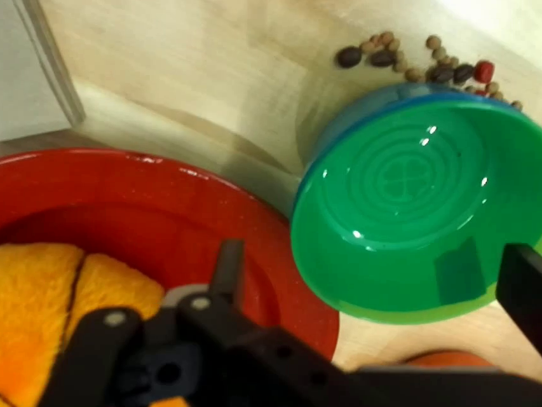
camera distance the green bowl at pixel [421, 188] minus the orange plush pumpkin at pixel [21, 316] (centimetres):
5
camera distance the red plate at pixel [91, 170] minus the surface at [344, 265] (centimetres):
-3
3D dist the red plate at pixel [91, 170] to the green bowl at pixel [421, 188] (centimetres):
16
